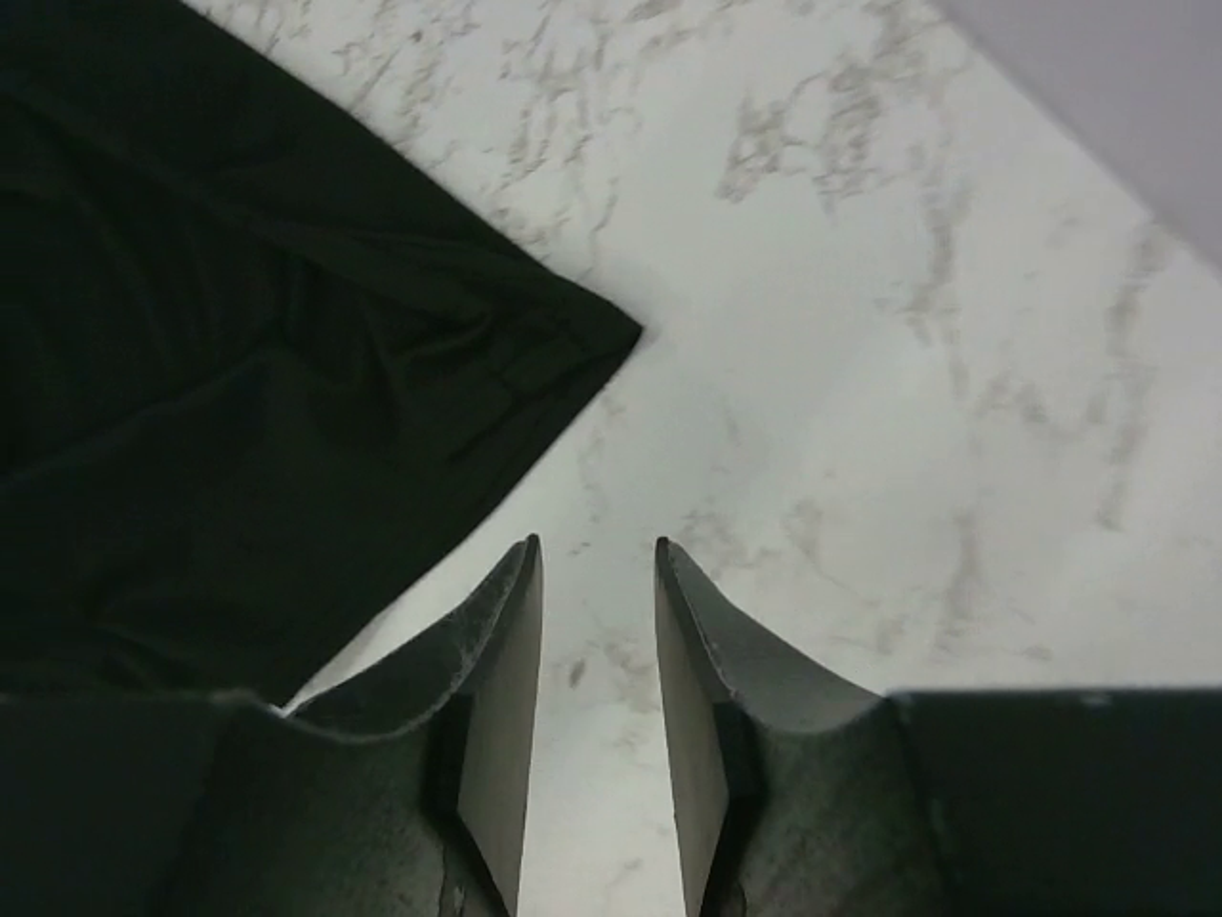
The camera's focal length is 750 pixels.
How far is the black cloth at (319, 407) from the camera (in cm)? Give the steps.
Physical size ≈ 24.3 cm
Edges: (319, 96), (319, 663)
Apparent size = 663 − 96 = 567 px
Depth = focal length × physical size / apparent size = 750 × 24.3 / 567 = 32.1 cm
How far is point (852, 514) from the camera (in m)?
0.344
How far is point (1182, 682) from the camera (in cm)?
35.7
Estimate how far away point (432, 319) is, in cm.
31.7
